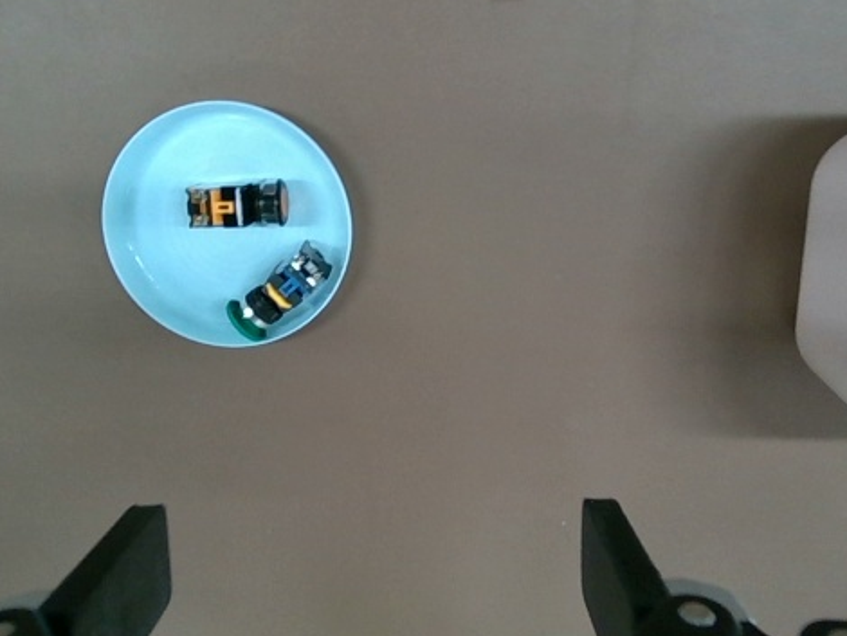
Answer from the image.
Q1. The light blue plate located at (x=152, y=251) fixed: must the gripper move left to align with it? (Y/N)
A1. Y

Q2. If we want the gripper closer to the orange switch, do we nudge it right or left?
A2. Left

Q3. Looking at the image, are the gripper's fingertips to the left or to the right of the green cap located at (x=278, y=296)?
A3. Right

